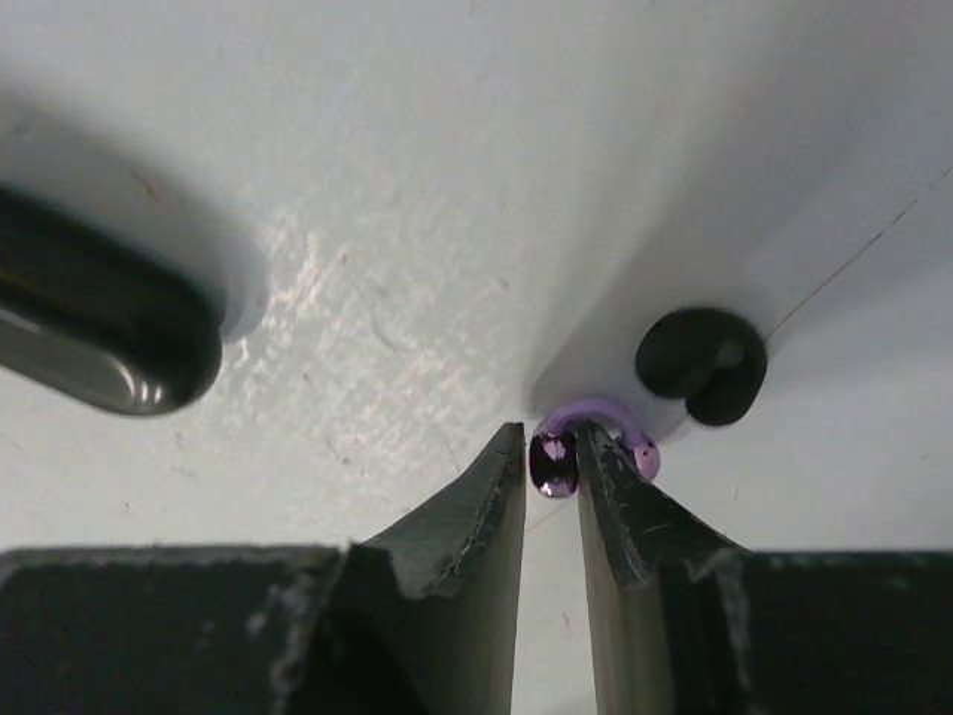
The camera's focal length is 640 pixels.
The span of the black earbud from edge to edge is 2.4 centimetres.
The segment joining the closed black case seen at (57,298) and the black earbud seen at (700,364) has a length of 12.3 centimetres.
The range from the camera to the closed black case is 12.1 centimetres.
